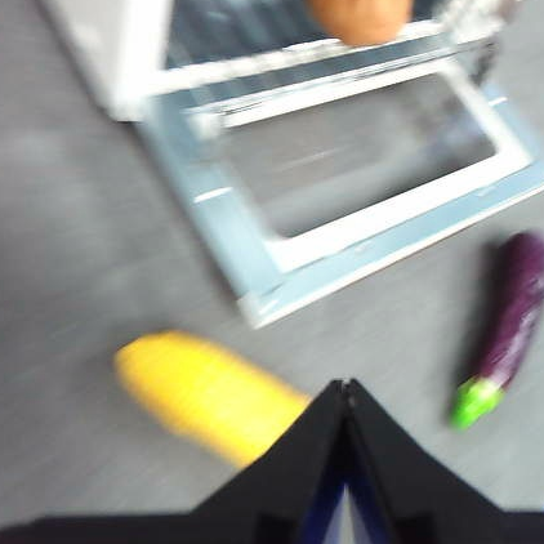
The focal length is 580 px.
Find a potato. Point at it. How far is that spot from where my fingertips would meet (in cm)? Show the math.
Where the fingertips would meet: pixel (348, 421), depth ≈ 12.3 cm
Potato: pixel (357, 0), depth ≈ 35.4 cm
Forward = object depth − fingertip depth = 35.4 − 12.3 = 23.1 cm
Right of the fingertips ≈ 0.8 cm
Down from the fingertips ≈ -19.9 cm
Total distance = √(forward² + right² + down²) = √(23.1² + 0.8² + (-19.9)²) = 30.5 cm
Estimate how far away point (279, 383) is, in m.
0.360
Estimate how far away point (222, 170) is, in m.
0.362
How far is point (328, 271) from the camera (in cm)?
35.5
